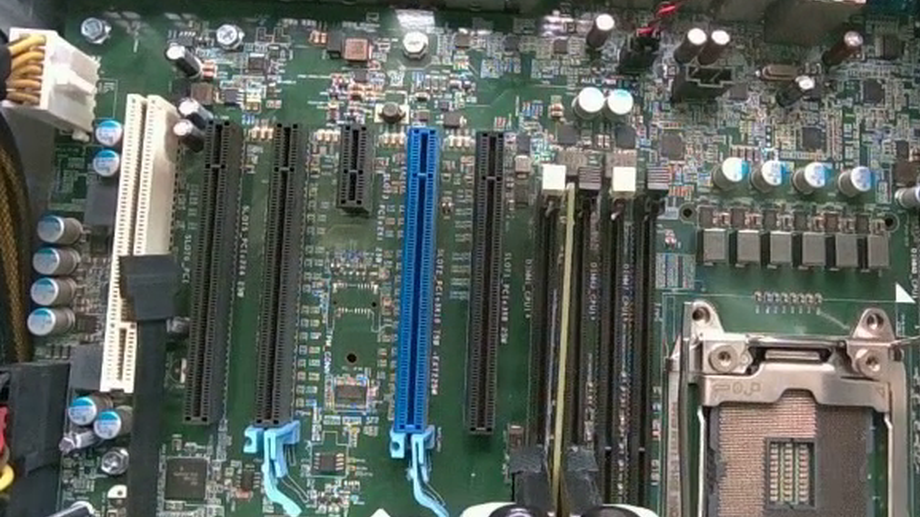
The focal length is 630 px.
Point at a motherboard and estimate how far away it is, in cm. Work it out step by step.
Pixel: (468, 241)
Edge pixels: (50, 315), (919, 326)
Size in the image = sqrt((919 - 50)^2 + (326 - 315)^2) = 869 px
True size: about 26.7 cm
Distance from the camera = focal length * true size / size in the image = 630 * 26.7 / 869 = 19.4 cm
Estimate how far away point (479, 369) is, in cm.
18.7
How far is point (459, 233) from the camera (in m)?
0.196
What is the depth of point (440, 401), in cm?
19.1
